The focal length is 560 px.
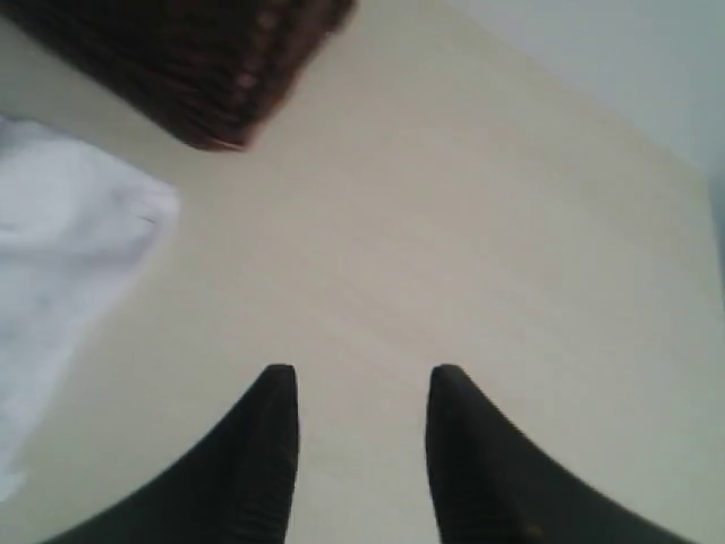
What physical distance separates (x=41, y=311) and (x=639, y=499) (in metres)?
0.39

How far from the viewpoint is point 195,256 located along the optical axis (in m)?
0.32

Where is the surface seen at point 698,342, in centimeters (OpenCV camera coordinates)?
(29.4, 8.1, 49.0)

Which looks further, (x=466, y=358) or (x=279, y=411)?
(x=466, y=358)

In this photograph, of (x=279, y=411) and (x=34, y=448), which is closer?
(x=279, y=411)

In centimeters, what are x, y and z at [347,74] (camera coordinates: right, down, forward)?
(-1.0, -13.7, 43.5)

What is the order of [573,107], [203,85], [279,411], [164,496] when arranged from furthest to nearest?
[573,107], [203,85], [279,411], [164,496]

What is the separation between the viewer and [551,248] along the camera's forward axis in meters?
0.46

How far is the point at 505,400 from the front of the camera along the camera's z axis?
37.1 centimetres

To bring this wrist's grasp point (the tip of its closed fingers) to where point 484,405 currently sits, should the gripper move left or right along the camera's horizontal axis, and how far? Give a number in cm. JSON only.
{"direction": "right", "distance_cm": 2.0}

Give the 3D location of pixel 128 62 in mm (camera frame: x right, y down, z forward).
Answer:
(-130, -105, 315)

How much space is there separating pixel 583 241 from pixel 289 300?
0.913 feet

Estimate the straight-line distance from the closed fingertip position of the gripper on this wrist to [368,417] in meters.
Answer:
0.21

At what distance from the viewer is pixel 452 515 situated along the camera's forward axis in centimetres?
9.1

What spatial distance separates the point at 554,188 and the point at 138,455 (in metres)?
0.39

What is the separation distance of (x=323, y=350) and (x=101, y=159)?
0.538 ft

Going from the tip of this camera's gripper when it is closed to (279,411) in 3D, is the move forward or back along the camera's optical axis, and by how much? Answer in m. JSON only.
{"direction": "back", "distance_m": 0.026}

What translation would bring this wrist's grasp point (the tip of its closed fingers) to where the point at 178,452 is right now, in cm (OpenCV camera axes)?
(-8.9, 6.4, 15.2)

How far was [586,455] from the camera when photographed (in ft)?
1.25

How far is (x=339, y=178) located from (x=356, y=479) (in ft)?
0.64

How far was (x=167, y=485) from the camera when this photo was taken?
0.07 meters

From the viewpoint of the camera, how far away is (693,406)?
1.476 feet

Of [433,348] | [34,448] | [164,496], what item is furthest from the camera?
[433,348]

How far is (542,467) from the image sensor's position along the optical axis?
0.08 meters

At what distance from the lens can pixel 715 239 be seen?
58.1cm

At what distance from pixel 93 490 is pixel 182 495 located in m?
0.22

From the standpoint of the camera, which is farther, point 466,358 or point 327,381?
point 466,358
